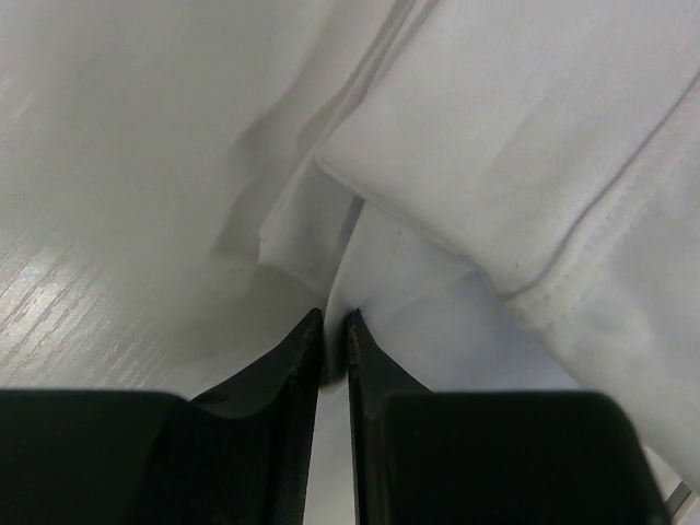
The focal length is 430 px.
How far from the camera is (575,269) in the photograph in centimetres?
14.6

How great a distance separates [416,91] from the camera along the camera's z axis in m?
0.128

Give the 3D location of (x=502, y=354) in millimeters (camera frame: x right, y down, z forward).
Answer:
(63, 36, 176)

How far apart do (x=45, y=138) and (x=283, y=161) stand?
6.0 centimetres

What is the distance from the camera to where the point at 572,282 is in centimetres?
14.6

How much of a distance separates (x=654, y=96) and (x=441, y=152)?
8.0 cm

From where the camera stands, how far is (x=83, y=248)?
11.5 cm

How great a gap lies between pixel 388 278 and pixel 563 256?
0.196 feet

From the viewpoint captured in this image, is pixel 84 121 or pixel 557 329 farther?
pixel 557 329

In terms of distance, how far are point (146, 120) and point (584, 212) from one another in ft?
0.453

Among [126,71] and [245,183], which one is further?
[245,183]

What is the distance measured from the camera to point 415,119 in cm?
12.9

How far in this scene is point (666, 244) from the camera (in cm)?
15.2

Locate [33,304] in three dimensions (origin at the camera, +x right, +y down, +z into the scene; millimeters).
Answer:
(-85, 10, 114)

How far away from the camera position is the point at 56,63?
0.330 feet

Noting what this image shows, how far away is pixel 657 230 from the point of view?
0.495 ft

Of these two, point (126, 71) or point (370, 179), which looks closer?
point (126, 71)

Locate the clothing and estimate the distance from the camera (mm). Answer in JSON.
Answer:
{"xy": [525, 142], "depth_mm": 138}
